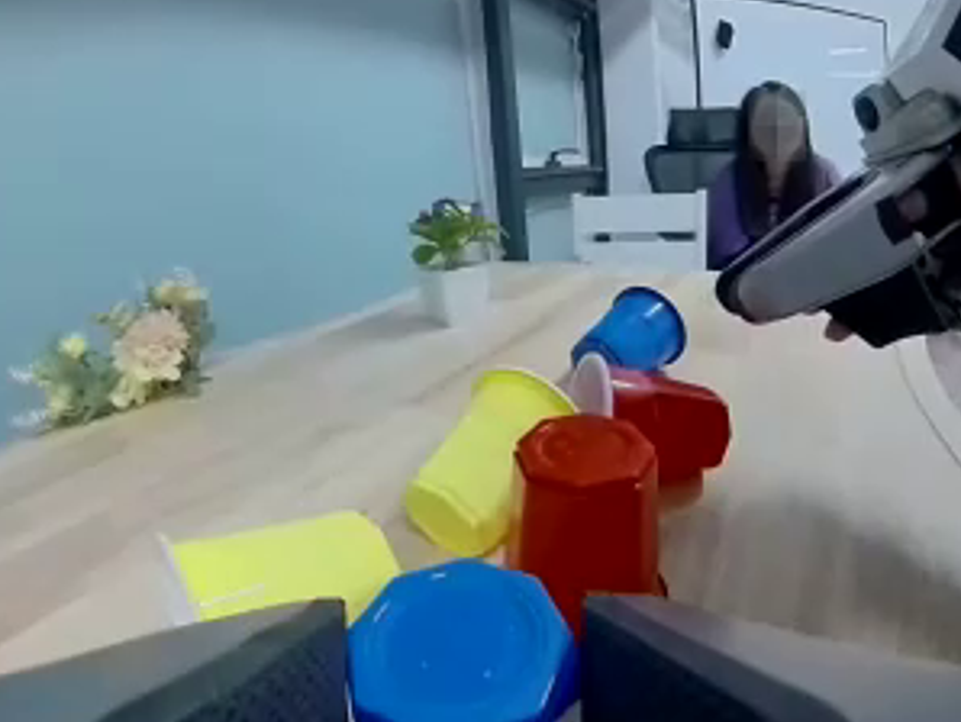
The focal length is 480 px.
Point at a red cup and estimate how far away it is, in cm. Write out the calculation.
Pixel: (582, 539)
Edges: (512, 528), (654, 521)
Size in pixels = √((654 − 512)² + (528 − 521)²) = 142 px
True size ≈ 4.7 cm
Depth = focal length × true size / size in pixels = 480 × 4.7 / 142 = 15.9 cm
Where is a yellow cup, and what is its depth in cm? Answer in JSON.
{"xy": [336, 556], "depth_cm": 16.1}
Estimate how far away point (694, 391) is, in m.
0.25
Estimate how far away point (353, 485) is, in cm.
28.4
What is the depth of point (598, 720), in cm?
9.5
